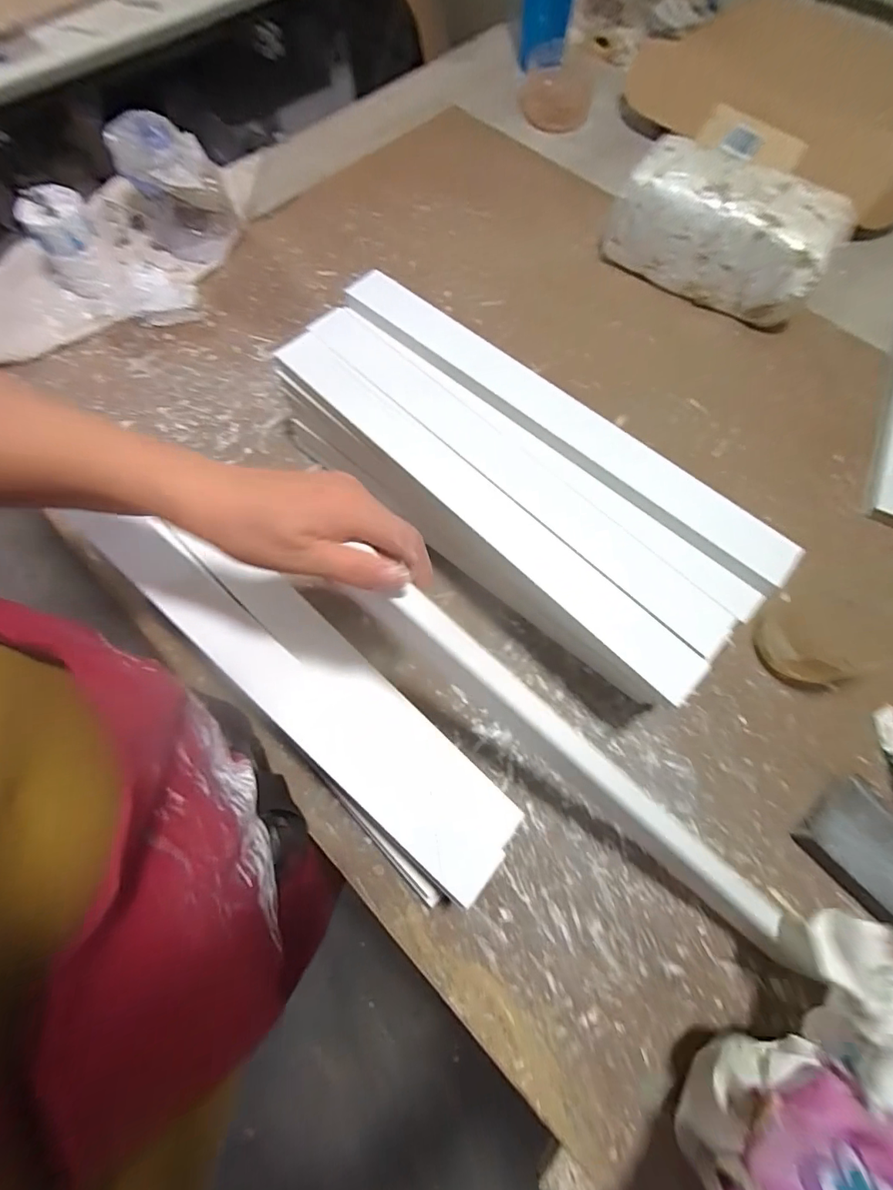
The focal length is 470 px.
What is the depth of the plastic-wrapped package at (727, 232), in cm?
55.1
